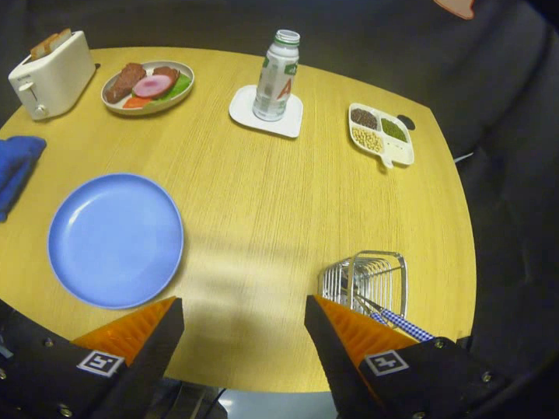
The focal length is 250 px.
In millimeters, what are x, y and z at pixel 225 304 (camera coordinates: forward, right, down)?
(290, -64, 135)

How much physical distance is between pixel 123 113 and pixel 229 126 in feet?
0.712

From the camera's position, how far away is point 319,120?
1.591ft

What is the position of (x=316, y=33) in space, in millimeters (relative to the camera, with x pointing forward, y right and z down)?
(477, 109, -492)

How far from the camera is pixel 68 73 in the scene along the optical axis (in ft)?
1.038

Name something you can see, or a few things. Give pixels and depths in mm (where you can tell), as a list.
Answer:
- white toaster (51, 75)
- bottle (277, 75): 346 mm
- wire cutlery holder (368, 281)
- blue plate (116, 239): 285 mm
- wooden table (259, 201): 368 mm

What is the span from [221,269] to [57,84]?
51.8 centimetres

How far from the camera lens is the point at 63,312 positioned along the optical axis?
0.220 meters

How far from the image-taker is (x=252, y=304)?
0.297 meters

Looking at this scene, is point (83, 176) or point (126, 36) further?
point (126, 36)

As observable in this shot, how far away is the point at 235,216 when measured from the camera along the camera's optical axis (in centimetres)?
34.9

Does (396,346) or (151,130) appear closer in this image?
(396,346)

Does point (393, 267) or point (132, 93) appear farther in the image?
point (132, 93)

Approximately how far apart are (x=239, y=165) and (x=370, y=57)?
1.620 feet

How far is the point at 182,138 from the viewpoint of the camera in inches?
15.66

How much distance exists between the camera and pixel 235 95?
470 mm

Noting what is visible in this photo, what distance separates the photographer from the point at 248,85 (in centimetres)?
50.6

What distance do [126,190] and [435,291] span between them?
21.01 inches
